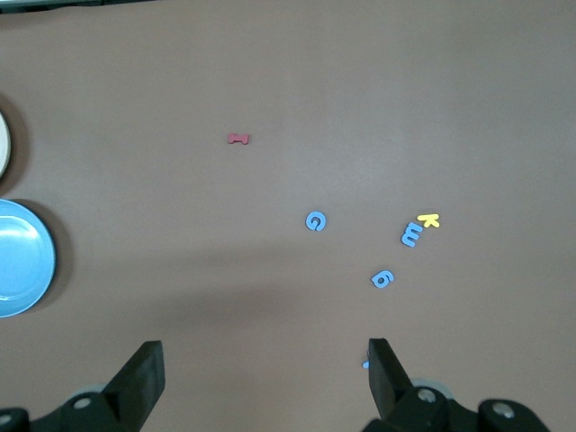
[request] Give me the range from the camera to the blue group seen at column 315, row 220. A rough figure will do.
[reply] Close to 58 centimetres.
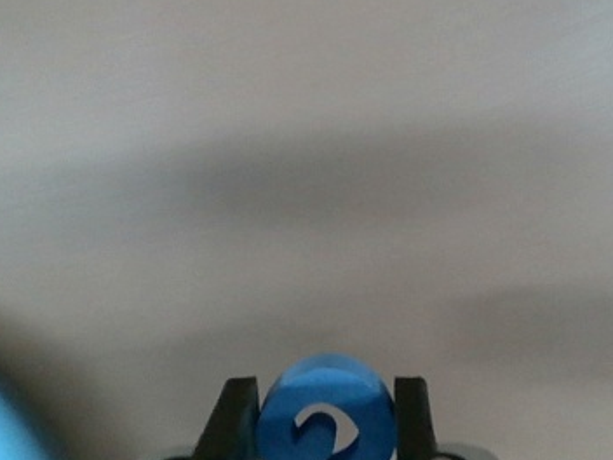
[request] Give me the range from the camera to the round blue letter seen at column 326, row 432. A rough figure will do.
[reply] Close to 15 centimetres.
